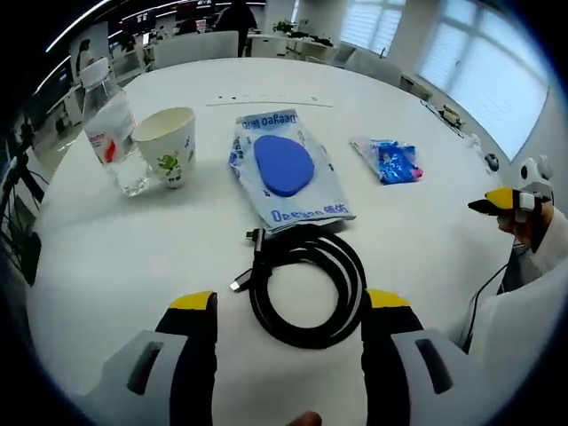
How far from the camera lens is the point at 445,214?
10.50 inches

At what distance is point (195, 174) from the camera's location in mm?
217

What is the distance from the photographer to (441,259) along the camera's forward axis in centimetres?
20.8

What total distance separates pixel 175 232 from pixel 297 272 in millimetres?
134

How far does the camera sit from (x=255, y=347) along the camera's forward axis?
0.414 feet

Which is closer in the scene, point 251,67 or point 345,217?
point 345,217

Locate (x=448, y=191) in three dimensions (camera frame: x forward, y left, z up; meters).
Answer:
(0.316, -0.368, 0.045)

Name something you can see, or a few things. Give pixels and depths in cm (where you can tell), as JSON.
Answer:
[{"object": "blue-pad packet", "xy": [288, 177], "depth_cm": 22.2}, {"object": "white tabletop", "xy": [133, 257], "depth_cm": 14.3}, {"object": "coiled black cable", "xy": [306, 284]}]

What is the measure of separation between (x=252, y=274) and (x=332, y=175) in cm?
16.0

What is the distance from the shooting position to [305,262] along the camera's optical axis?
0.585ft

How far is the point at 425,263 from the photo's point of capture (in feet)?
0.656

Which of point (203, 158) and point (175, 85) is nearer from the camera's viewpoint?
point (203, 158)

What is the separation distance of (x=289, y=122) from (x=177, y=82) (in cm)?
45.6

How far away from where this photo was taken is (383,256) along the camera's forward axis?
19.7 cm

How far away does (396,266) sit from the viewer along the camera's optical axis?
191mm

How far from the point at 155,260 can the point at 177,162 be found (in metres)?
0.105

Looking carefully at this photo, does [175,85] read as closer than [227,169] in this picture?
No

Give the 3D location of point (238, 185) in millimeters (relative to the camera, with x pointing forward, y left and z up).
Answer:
(218, 61, 30)
